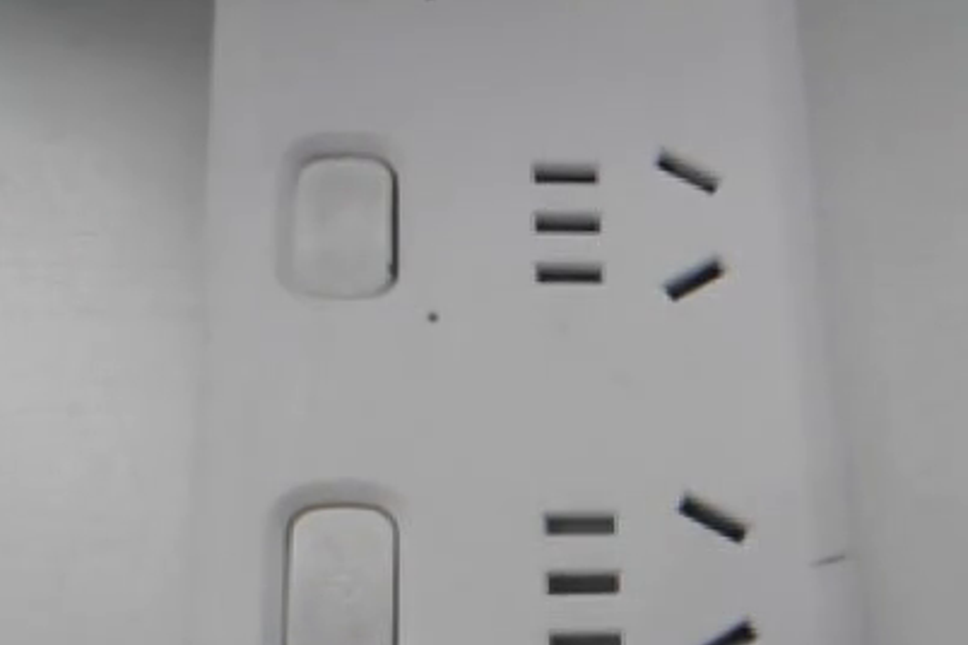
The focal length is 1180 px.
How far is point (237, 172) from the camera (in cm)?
14.0
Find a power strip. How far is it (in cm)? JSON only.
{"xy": [526, 638], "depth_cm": 12.2}
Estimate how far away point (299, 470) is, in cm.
12.7
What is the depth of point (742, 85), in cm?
14.6
